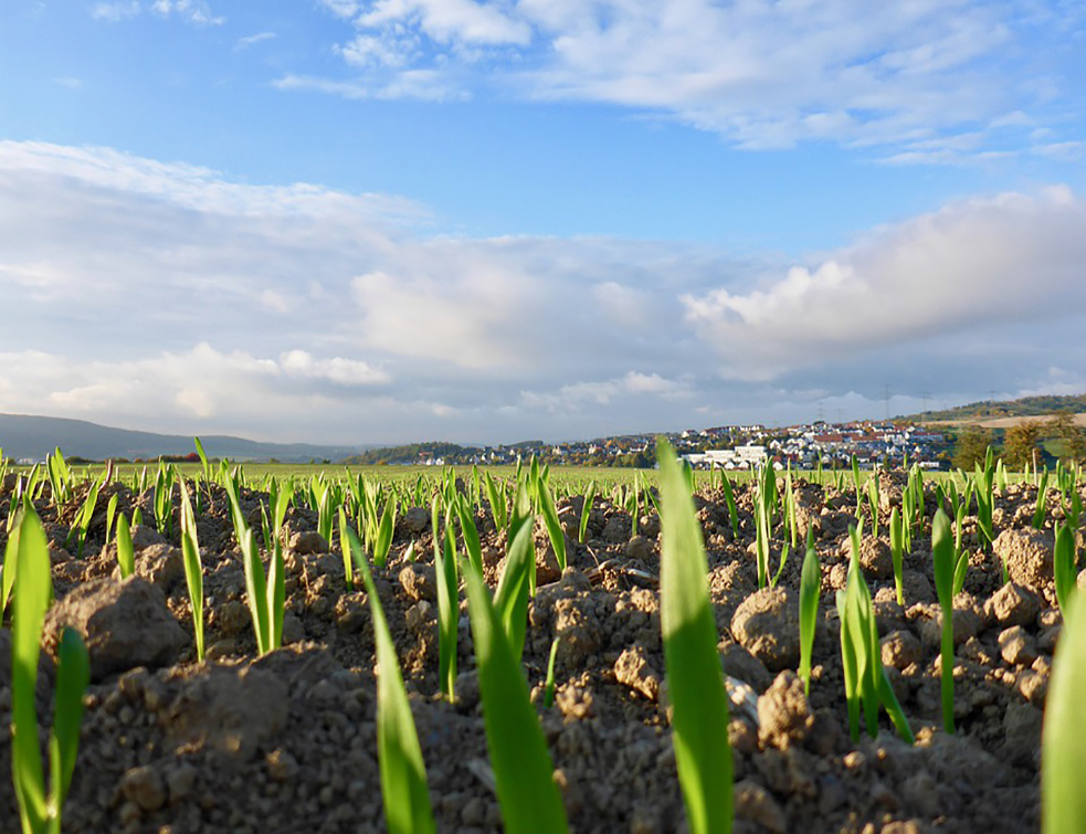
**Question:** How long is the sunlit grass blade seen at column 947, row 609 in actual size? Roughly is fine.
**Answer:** 0.08 m.

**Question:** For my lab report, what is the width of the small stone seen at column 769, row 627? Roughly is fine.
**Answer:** 0.03 m.

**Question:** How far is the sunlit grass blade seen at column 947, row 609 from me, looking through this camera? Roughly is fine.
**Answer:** 0.35 m.

